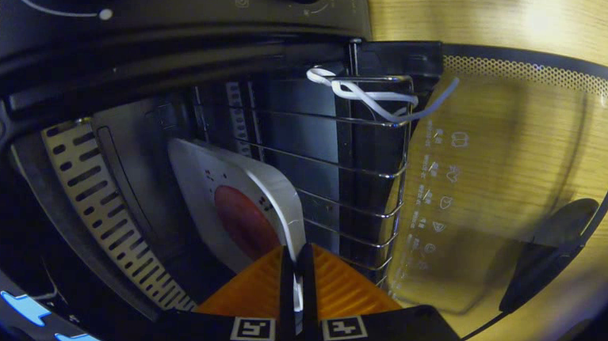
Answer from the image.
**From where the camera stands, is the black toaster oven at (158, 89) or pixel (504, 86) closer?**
the black toaster oven at (158, 89)

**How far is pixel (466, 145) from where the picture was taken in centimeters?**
13.6 cm

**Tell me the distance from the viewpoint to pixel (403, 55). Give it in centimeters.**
10.7 cm

